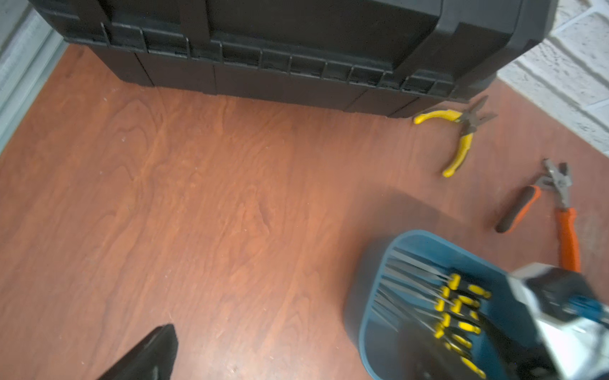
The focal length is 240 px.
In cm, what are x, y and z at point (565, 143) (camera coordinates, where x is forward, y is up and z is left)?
(48.3, 8.0, -48.2)

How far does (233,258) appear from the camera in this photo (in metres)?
0.288

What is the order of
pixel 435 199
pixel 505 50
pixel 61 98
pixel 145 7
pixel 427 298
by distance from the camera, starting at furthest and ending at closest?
pixel 435 199 → pixel 427 298 → pixel 61 98 → pixel 505 50 → pixel 145 7

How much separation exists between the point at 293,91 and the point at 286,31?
0.286 ft

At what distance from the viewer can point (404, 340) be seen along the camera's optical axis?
0.092 m

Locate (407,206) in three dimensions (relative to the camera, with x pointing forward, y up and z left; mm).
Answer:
(367, -24, -151)

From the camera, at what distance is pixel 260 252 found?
29.8 cm

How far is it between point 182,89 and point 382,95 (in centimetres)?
24.3

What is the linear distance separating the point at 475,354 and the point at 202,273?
1.315 feet

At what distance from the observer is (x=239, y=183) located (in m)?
0.299

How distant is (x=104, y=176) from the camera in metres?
0.257

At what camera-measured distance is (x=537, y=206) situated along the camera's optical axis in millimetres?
444

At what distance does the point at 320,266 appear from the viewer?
318 millimetres

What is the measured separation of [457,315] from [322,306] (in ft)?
0.654

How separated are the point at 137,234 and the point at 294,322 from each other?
8.38 inches

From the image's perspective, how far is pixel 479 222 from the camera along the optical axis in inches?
15.90

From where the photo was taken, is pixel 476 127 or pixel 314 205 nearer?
pixel 314 205

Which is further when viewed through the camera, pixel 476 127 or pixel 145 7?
pixel 476 127

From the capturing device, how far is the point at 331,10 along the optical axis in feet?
0.593

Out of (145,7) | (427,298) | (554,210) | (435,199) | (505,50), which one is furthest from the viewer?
(554,210)

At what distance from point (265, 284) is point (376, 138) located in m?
0.248

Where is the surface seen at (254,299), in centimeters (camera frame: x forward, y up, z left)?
(29.0, -12.7, 6.2)

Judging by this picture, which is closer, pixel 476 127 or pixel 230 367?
pixel 230 367
